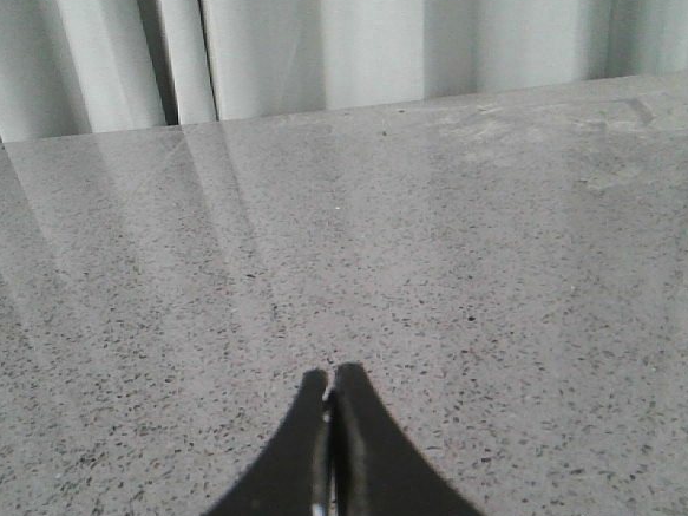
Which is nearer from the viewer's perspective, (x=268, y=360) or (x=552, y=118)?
(x=268, y=360)

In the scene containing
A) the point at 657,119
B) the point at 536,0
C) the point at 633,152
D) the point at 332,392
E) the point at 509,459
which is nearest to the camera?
the point at 332,392

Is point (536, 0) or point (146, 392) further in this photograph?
point (536, 0)

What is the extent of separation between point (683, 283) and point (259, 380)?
0.667 feet

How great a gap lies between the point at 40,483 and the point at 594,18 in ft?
2.029

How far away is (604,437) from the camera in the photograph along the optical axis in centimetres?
20.5

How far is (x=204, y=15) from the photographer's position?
1.945 feet

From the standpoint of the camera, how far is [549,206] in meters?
0.369

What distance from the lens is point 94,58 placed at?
2.031 feet

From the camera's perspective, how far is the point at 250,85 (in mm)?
627

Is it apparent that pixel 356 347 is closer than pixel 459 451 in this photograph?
No

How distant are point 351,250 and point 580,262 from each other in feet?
0.408

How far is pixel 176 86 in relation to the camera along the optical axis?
0.629m

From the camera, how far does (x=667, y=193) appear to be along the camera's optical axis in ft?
1.208

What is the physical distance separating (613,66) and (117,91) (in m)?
0.538

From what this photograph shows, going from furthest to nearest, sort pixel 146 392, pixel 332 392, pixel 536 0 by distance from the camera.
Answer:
1. pixel 536 0
2. pixel 146 392
3. pixel 332 392

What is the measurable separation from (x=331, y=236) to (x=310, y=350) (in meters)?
0.114

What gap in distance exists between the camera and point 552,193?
15.20 inches

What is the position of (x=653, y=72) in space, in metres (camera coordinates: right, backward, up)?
(0.328, -0.628, 0.197)

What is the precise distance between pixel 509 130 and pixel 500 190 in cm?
13.2

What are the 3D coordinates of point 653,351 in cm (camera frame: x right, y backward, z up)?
(12.6, -24.2, -3.8)

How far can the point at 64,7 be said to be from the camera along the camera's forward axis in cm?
59.8

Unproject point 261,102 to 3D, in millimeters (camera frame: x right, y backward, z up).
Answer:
(-91, -640, 172)
